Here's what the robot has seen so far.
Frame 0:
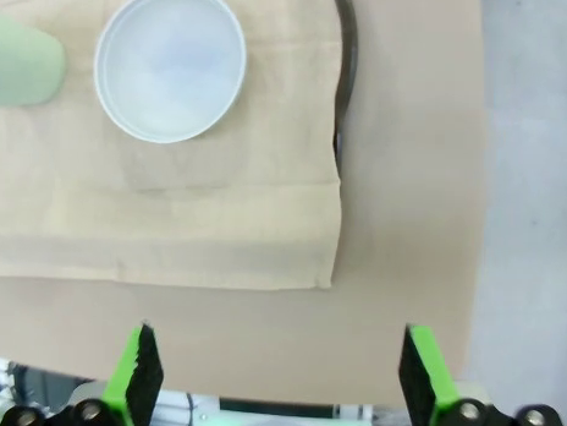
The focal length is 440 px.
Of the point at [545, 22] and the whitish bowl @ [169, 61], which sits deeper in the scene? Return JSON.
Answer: {"value": "point at [545, 22]"}
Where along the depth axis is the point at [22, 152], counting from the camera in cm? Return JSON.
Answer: {"value_cm": 36.7}
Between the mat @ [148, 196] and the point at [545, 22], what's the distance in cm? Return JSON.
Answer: {"value_cm": 132.4}
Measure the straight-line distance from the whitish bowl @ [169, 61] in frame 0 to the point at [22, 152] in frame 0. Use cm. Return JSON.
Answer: {"value_cm": 17.0}
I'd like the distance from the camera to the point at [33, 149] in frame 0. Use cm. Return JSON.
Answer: {"value_cm": 36.6}
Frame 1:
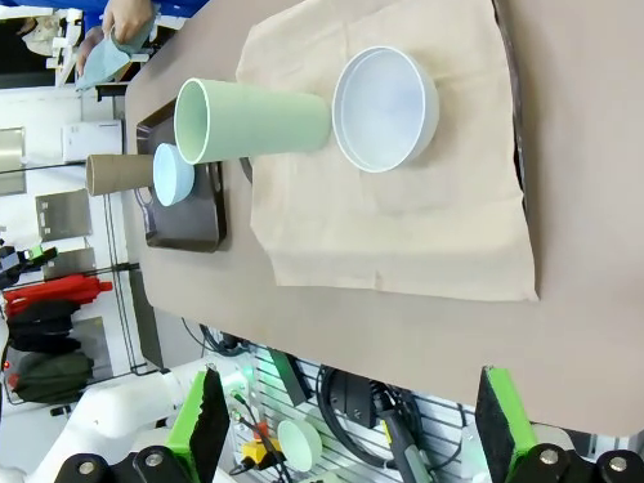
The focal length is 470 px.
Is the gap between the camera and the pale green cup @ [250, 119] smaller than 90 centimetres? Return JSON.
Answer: {"value": true}
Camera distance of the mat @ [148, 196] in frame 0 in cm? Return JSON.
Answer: {"value_cm": 35.5}
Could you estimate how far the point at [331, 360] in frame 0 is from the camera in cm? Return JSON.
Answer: {"value_cm": 37.5}
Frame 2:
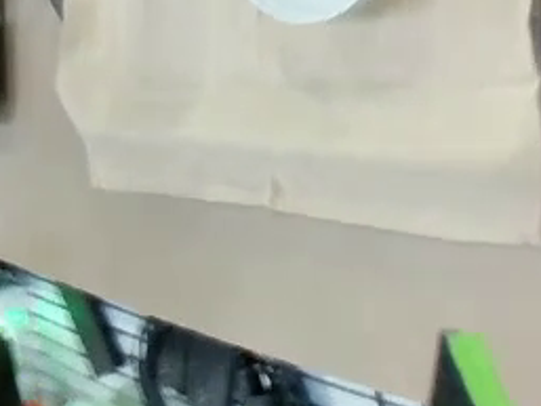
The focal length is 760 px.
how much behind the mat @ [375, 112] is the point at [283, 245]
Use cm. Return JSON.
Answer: {"value_cm": 8.7}
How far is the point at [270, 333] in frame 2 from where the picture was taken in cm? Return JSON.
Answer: {"value_cm": 54.5}
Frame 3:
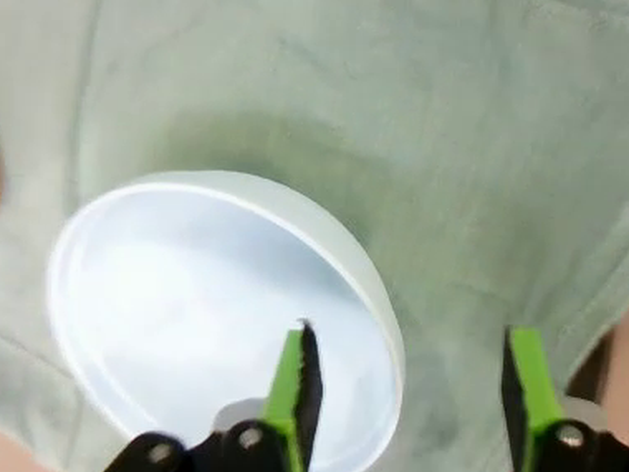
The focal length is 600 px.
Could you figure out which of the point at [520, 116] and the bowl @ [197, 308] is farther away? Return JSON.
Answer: {"value": "bowl @ [197, 308]"}
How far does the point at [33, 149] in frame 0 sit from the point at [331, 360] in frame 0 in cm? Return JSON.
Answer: {"value_cm": 33.3}
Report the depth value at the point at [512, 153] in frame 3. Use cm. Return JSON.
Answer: {"value_cm": 16.8}
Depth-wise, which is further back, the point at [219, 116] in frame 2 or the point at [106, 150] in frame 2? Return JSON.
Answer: {"value": "point at [106, 150] in frame 2"}
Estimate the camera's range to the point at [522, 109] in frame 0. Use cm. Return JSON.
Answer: {"value_cm": 117.3}
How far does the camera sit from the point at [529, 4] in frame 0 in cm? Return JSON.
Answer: {"value_cm": 111.4}
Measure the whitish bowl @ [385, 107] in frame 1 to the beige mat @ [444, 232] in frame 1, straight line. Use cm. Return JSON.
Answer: {"value_cm": 14.0}
